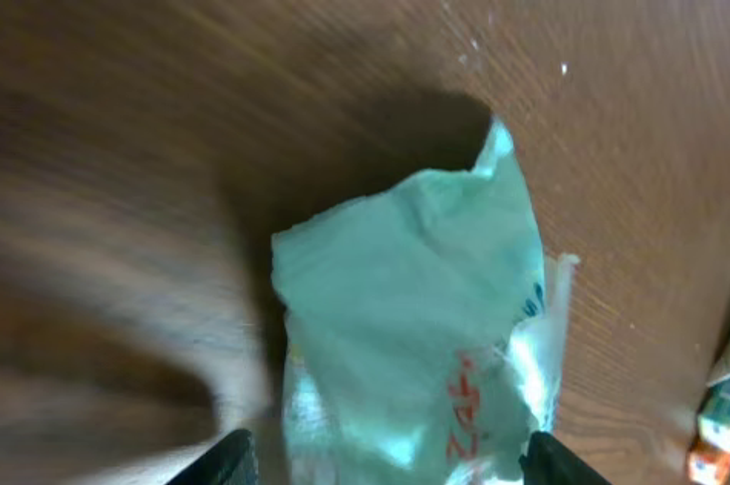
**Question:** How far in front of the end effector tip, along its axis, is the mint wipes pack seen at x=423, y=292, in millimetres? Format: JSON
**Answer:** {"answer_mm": 10}

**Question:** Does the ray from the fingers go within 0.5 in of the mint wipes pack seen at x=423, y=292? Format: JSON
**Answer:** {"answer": false}

